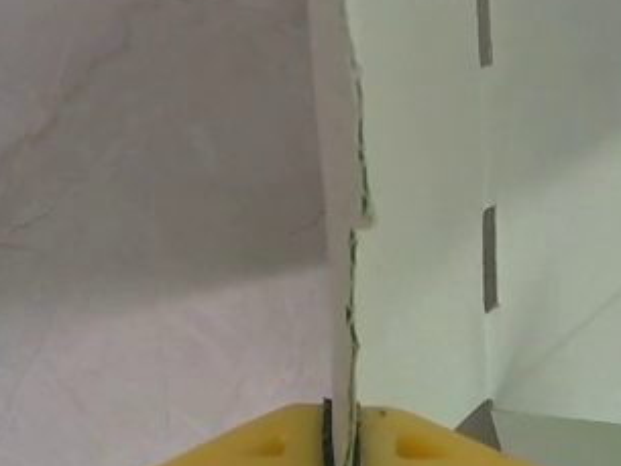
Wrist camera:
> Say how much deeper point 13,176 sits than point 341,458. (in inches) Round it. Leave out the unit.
3
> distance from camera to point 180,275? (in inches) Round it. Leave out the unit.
7
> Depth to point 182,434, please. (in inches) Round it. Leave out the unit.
6
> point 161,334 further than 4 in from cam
Yes.
